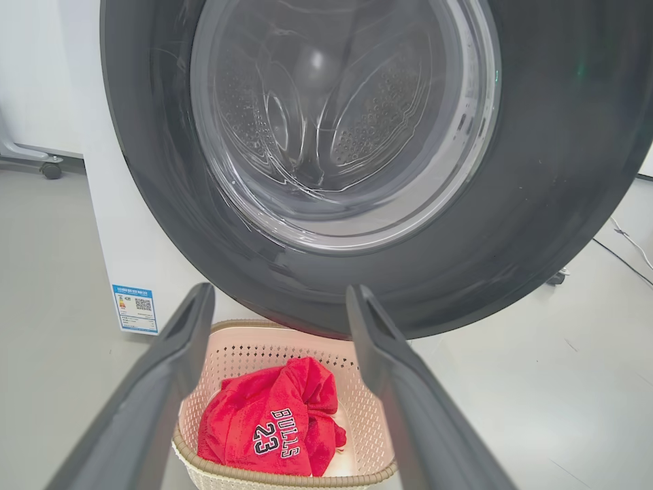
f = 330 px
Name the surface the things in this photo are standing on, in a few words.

A smooth, light gray floor.

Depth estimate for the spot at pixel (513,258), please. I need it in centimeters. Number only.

28.3

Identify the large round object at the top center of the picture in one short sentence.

It is the round door of a front-loading washing machine.

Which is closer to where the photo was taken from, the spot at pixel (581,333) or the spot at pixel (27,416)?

spot at pixel (27,416)

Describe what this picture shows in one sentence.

A robot gripper points toward a light pink basket holding a red Bulls 23 garment, beneath the round door of a white front-loading washing machine.

